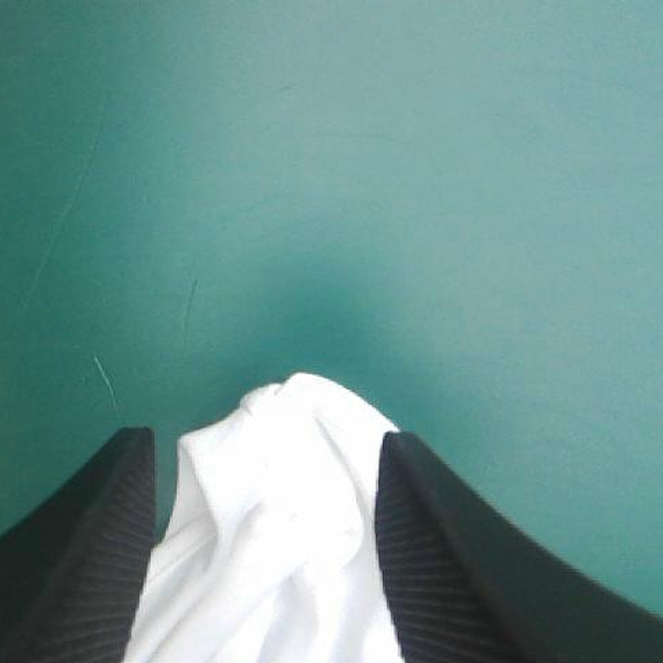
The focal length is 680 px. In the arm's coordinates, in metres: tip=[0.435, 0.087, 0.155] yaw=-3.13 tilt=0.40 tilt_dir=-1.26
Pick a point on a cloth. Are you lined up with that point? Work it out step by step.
Cloth: at (264, 573)
Where the gripper would land: (289, 426)
Gap right in the picture ≈ -0.005 m
Gap up in the picture ≈ -0.036 m
Picture right, in the arm's axes = (cos(yaw), sin(yaw)) = (cos(-3.13), sin(-3.13)) = (-1.000, -0.012)
Picture up, in the arm's axes = (-sin(yaw), cos(yaw)) = (0.012, -1.000)
Move = gap right × picture right + gap up × picture up = -0.005 × (-1.000, -0.012) + (-0.036) × (0.012, -1.000) = (0.005, 0.036) m
New position = tip + move = (0.435, 0.087) + (0.005, 0.036) = (0.440, 0.123) m
Length of the move = √(0.005² + 0.036²) = 0.036 m
Lined up (within 0.02 m)? 0.036 ≥ 0.02, so no
